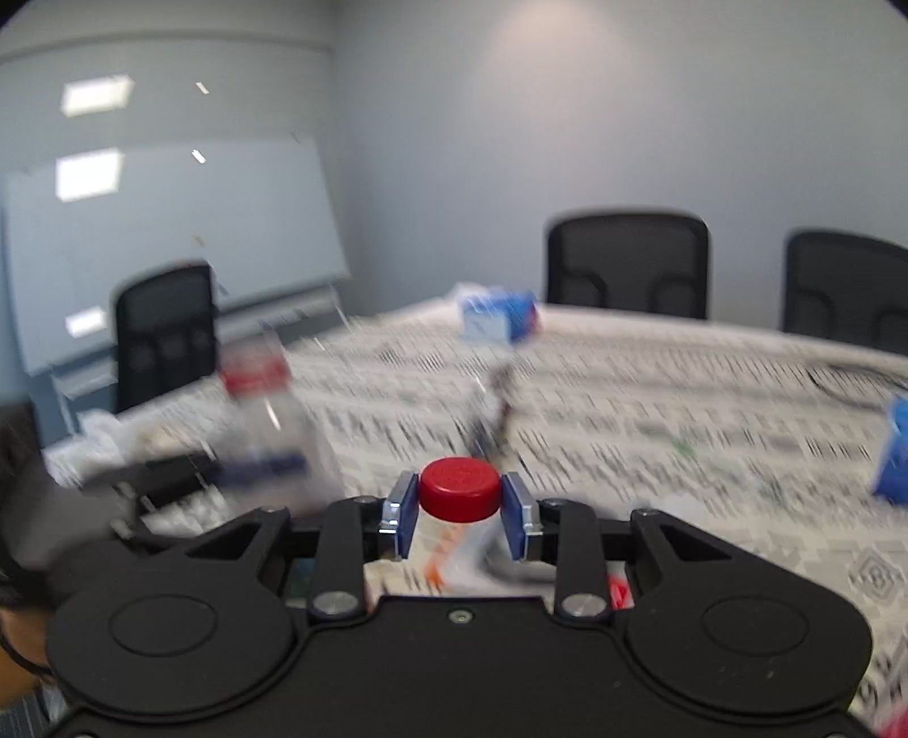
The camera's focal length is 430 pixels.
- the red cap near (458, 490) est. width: 2.5 centimetres
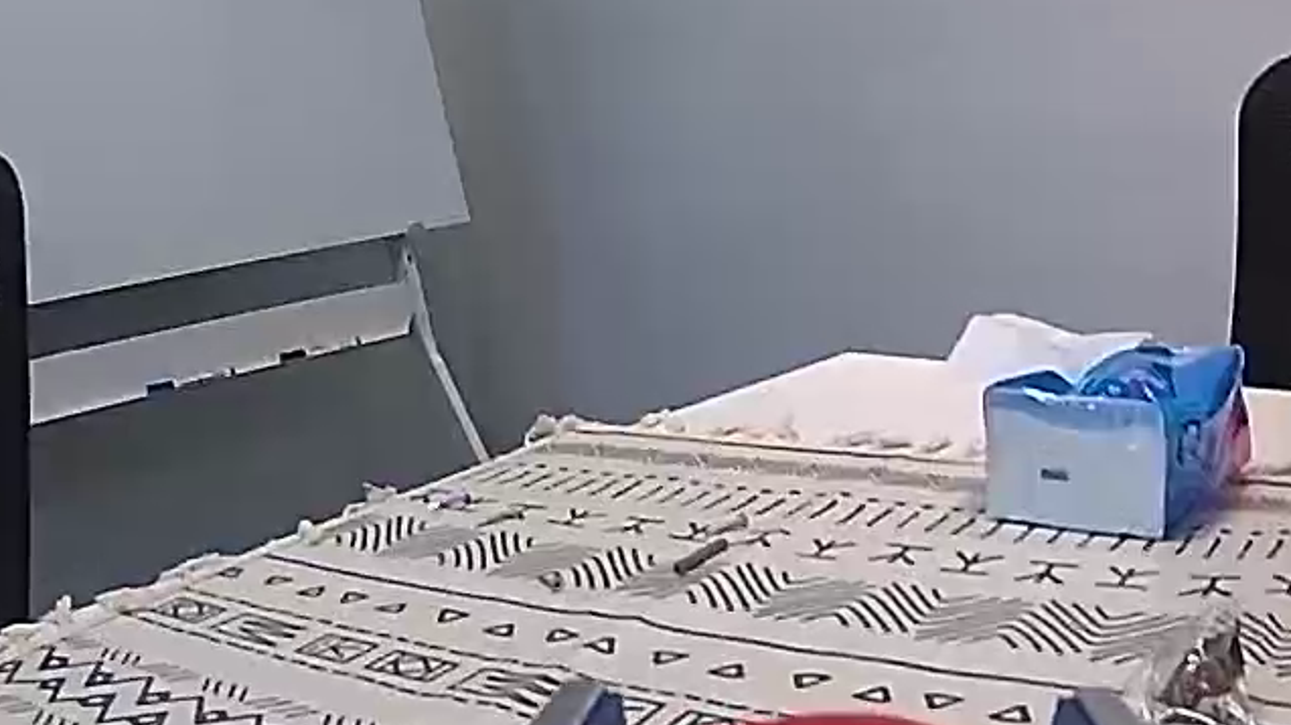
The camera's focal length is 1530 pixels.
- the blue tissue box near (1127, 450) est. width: 8.9 centimetres
